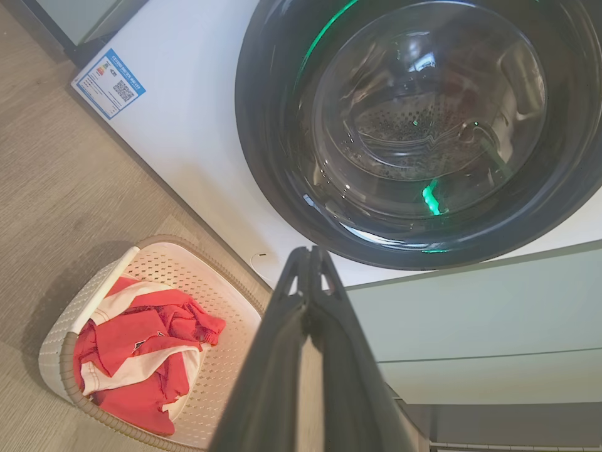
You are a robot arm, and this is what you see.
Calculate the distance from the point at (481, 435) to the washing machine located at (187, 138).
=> 174.2 centimetres
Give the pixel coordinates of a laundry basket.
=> (181, 270)
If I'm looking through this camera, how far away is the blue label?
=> 45.9 centimetres
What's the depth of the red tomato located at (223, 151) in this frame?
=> not found
